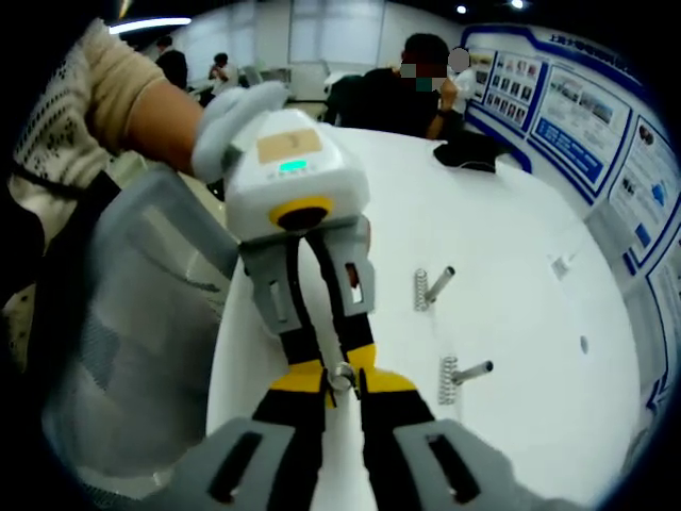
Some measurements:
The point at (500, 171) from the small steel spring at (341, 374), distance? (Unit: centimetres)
It comes to 78.0 centimetres.

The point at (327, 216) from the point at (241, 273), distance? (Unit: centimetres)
It comes to 19.1 centimetres.

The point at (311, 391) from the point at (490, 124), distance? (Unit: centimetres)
It comes to 374.7 centimetres.

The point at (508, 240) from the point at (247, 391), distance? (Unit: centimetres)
It comes to 47.3 centimetres.

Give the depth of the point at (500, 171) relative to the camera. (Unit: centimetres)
56.6 centimetres, roughly.

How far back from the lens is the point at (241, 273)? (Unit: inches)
Somewhere near 10.1 inches.

